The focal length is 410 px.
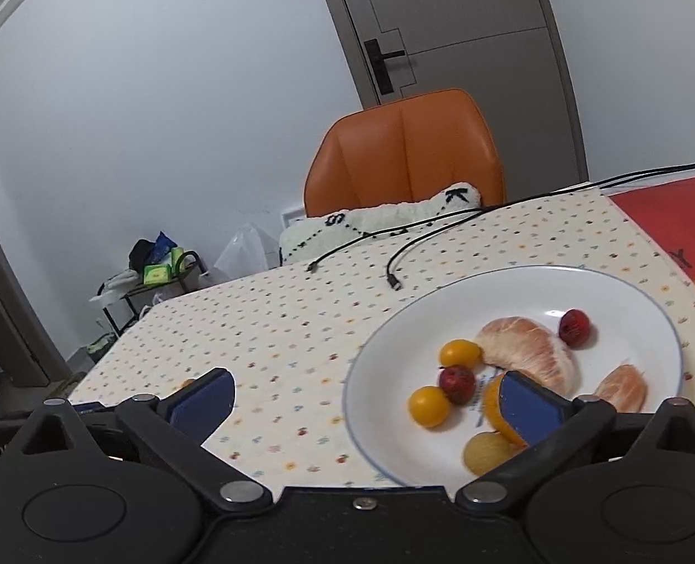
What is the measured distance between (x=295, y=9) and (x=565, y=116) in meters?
1.227

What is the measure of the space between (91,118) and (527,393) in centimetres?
232.4

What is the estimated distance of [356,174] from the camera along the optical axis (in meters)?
0.952

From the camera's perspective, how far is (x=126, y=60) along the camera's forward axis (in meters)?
1.595

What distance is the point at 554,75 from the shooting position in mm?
1416

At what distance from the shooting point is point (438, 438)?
9.27 inches

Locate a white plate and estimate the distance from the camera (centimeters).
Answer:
(647, 307), 21.3 centimeters

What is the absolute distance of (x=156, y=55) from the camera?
1.579 metres

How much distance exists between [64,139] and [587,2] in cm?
251.8

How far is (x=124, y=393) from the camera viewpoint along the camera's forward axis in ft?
1.393

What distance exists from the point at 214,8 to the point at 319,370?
1.777m

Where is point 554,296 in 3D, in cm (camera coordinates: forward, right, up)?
(28.2, 15.3, -1.1)

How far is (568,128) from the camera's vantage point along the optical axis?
1510 mm

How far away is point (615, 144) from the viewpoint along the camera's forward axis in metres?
1.202

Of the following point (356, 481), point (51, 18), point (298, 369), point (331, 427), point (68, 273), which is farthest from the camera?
point (68, 273)

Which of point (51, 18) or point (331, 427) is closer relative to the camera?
point (331, 427)

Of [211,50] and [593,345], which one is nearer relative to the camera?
[593,345]

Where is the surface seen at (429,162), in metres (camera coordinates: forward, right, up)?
(0.867, 0.177, 0.259)
